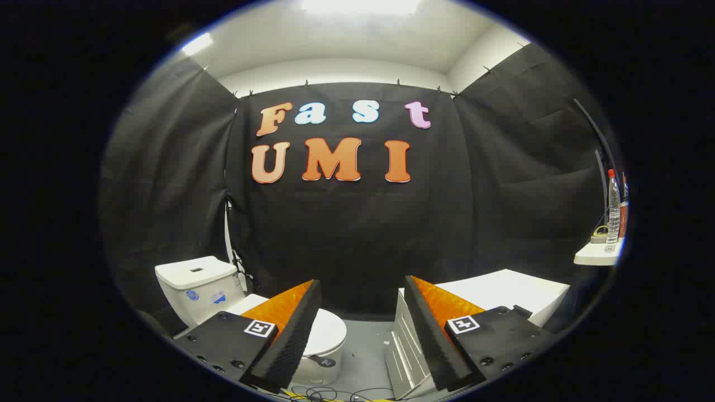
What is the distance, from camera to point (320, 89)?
1.153m

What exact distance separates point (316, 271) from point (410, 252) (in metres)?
0.680

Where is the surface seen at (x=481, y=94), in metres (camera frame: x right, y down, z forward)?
(0.836, -0.888, 0.803)

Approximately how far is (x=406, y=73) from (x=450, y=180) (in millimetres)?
1250

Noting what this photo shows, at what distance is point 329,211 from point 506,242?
119.6 centimetres

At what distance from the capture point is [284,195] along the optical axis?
118.8 centimetres

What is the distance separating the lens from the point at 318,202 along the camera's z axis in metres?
1.165

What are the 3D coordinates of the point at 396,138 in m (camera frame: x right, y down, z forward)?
(0.226, -0.506, 1.123)

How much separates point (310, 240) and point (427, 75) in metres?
1.974

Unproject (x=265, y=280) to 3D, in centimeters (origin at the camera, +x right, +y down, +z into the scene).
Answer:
(-84.3, 75.5, 125.1)

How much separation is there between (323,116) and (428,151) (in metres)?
0.802

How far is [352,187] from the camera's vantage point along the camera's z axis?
3.764ft

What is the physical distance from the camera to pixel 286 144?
46.13 inches

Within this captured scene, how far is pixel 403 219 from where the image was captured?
1126 mm

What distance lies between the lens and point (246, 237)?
125.7 centimetres

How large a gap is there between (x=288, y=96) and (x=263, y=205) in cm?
106.4

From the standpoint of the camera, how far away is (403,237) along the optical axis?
3.701 ft

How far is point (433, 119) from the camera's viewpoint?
3.643ft
